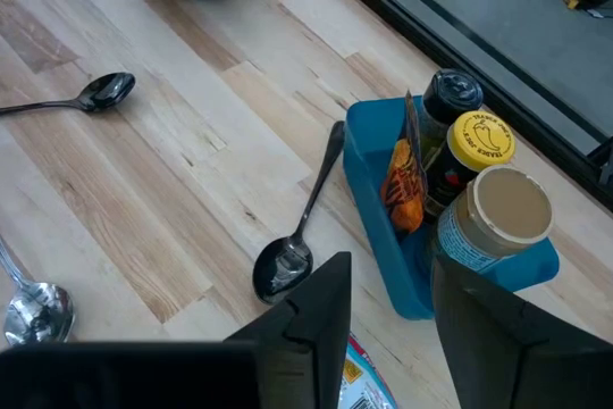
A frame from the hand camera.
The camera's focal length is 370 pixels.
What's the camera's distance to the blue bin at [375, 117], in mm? 334 mm
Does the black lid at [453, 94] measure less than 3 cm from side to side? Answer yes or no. No
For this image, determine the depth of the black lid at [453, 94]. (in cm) 28.9 cm
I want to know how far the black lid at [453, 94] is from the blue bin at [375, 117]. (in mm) 75 mm
